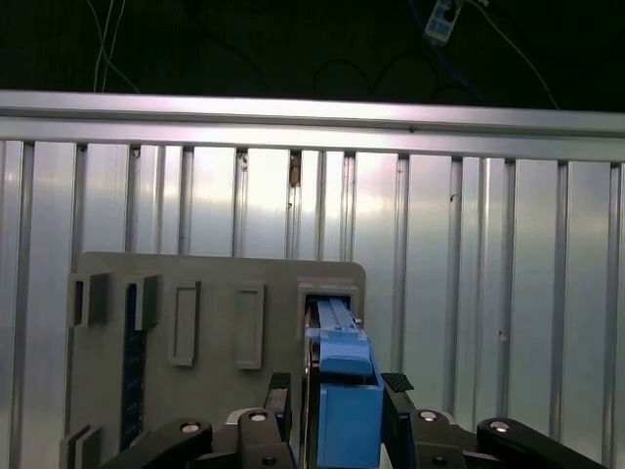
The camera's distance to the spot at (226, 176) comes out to 28.6cm.
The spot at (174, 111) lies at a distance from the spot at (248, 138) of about 5.8cm.
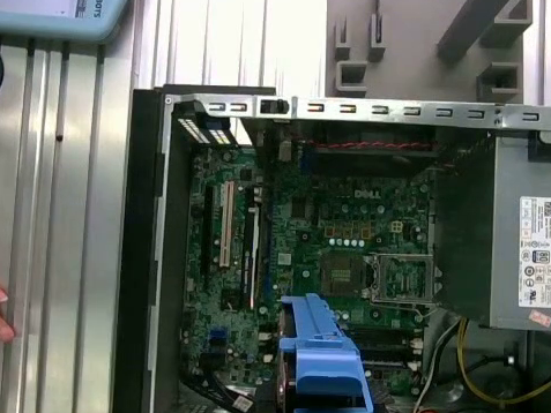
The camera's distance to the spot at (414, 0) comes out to 49.3cm.
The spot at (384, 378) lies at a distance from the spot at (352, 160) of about 23.0cm.
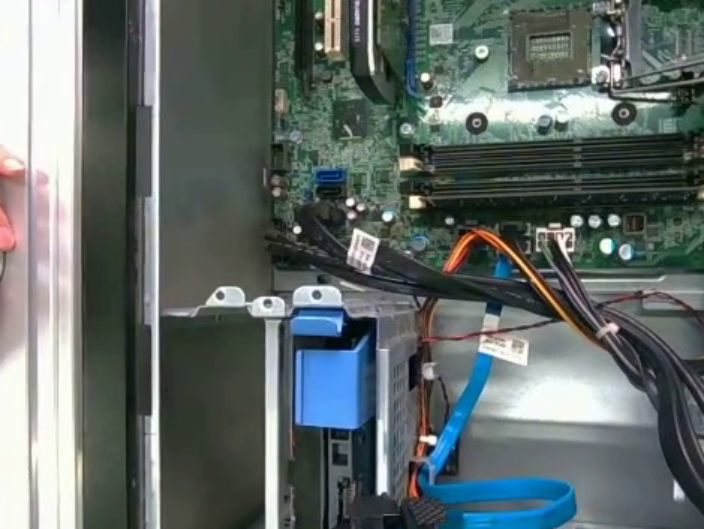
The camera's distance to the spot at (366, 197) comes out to 34.5cm.
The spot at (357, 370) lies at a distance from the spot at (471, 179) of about 16.5cm.
